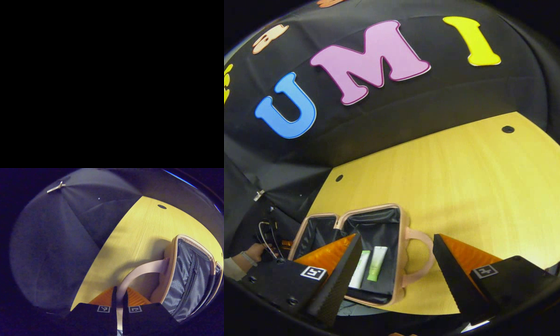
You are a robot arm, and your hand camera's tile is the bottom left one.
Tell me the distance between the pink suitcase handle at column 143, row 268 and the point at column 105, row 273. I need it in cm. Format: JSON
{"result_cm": 8.6}
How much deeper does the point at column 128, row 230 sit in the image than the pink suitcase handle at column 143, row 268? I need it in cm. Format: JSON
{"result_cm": 9.3}
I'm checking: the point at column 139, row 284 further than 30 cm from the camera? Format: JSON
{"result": false}
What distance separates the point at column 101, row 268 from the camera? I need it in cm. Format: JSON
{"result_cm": 16.8}
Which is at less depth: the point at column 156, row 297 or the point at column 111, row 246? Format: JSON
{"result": "point at column 156, row 297"}
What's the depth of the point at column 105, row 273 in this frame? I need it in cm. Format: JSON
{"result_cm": 16.1}
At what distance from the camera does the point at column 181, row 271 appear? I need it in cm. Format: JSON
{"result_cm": 10.9}
